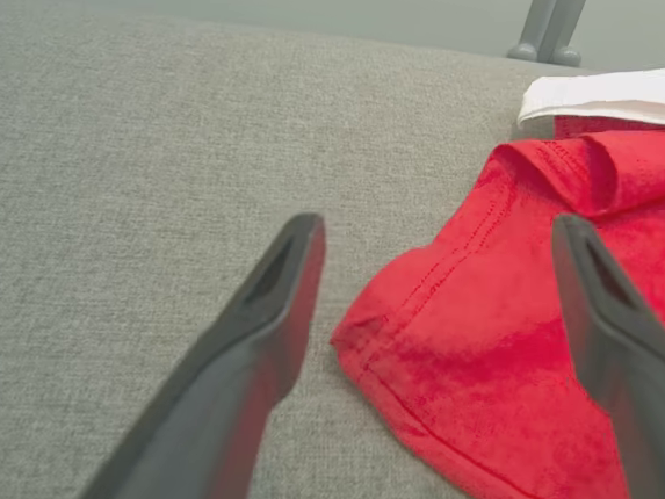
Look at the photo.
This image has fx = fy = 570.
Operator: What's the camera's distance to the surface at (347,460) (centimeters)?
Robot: 16.6 cm
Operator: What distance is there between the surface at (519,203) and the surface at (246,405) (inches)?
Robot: 7.2 in
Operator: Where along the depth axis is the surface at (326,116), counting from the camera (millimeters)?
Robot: 279 mm
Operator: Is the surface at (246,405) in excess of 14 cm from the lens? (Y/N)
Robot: N
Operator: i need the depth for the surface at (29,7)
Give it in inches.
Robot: 13.5 in
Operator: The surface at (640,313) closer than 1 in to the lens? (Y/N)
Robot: N
